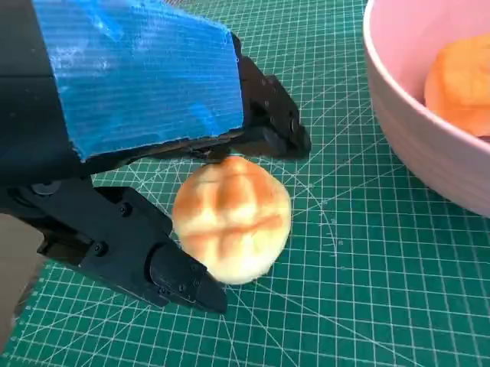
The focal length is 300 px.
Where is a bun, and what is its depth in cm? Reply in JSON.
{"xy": [232, 217], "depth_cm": 16.6}
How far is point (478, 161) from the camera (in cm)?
10.7
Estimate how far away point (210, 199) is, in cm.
17.3
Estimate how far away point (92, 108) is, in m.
0.070
